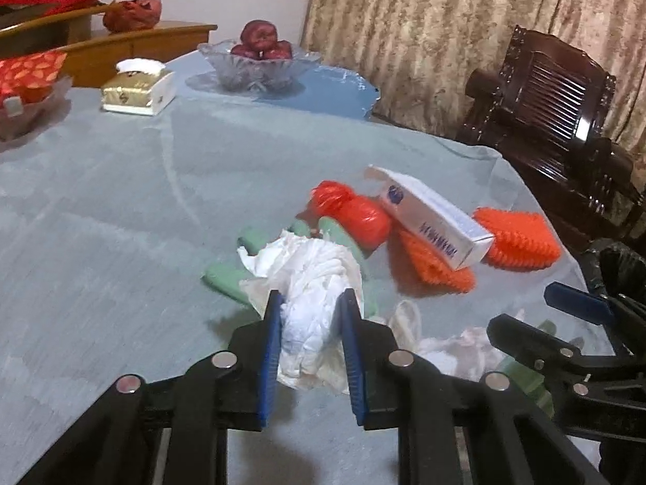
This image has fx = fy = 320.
Should the camera swing right or left to carry the tissue box near (138, 92) away from the centre of the view? right
Mirror this picture across its horizontal midline: is the tissue box near (138, 92) now left or right of centre? left
